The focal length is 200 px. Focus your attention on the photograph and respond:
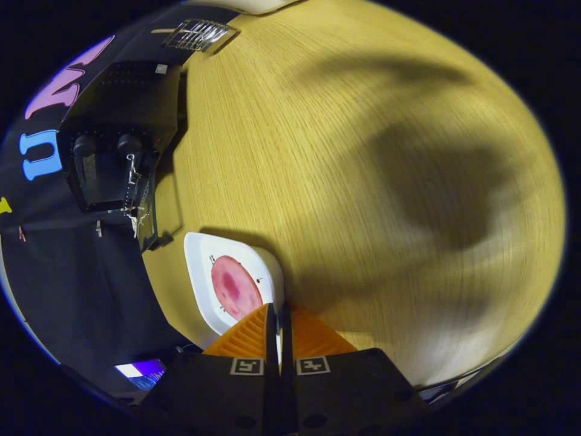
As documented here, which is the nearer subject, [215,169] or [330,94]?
[330,94]

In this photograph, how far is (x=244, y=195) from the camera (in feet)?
0.471

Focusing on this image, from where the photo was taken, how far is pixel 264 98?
4.48 inches

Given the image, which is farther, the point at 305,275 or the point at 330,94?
the point at 305,275

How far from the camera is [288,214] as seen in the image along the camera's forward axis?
123mm

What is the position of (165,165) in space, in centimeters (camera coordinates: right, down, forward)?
(-18.1, -9.0, 23.2)

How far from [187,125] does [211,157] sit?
0.088 m

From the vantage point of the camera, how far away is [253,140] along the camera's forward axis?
0.416ft

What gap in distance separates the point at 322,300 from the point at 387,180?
0.095 metres

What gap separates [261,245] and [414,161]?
0.118 meters

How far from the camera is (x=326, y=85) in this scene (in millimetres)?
88

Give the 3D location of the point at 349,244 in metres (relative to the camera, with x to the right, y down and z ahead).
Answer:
(0.033, 0.017, 0.104)

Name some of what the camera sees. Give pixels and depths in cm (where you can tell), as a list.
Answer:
- wire rack [200,34]
- white plate [203,255]
- lit screen [141,371]
- wooden table [371,181]: 9.1 cm
- black toaster oven [120,102]

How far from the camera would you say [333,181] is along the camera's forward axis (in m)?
0.101

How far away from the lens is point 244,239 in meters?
0.152

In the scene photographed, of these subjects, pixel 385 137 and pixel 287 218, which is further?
pixel 287 218

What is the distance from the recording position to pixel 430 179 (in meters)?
0.074

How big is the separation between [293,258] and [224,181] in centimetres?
9.0
